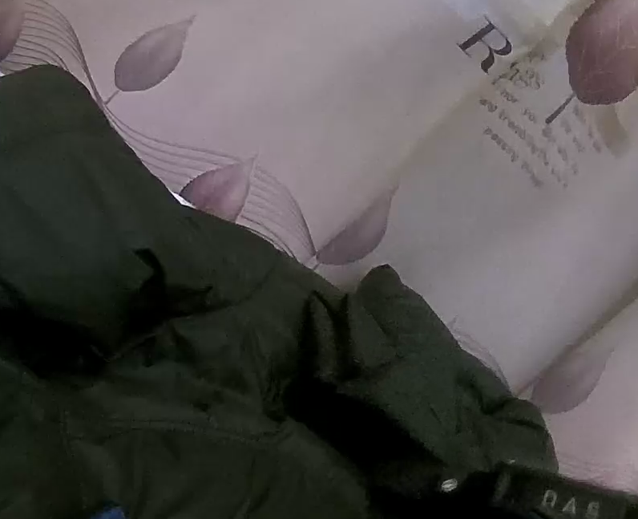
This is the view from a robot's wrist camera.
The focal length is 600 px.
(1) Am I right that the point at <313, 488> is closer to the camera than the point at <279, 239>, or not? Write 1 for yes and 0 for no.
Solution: 1
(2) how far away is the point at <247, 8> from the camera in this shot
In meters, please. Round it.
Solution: 0.51 m
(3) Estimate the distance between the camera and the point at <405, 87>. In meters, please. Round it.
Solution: 0.52 m
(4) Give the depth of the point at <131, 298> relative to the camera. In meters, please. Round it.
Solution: 0.19 m
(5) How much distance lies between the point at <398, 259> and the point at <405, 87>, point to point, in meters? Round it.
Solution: 0.16 m
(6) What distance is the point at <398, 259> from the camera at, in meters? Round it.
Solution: 0.53 m
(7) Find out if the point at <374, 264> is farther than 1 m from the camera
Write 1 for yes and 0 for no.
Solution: 0
